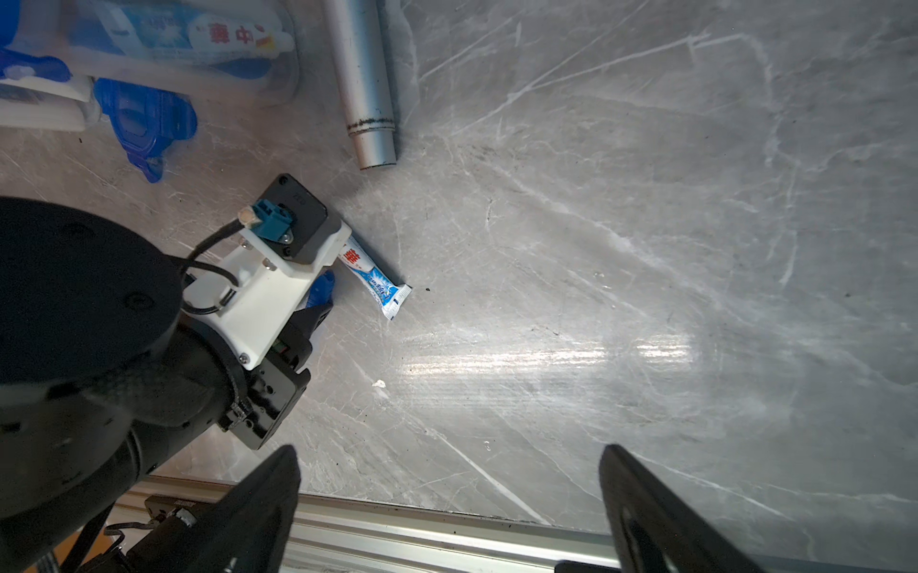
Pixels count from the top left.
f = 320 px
How much does the wrist need to advance for the fingertips to be even with the toothpaste tube at (x=390, y=295)?
Options: 107 mm | 152 mm
152 mm
What offset, measured in the gripper's frame, separates the fingertips from the blue lid at (x=154, y=118)?
Options: 261 mm left, then 80 mm up, then 247 mm forward | 261 mm right, then 80 mm up, then 247 mm forward | 261 mm right, then 80 mm down, then 247 mm forward | 261 mm left, then 80 mm down, then 247 mm forward
261 mm left, then 80 mm up, then 247 mm forward
Are the gripper and the toothpaste tube at (x=390, y=295) aligned to within 29 mm?
Options: No | Yes
No
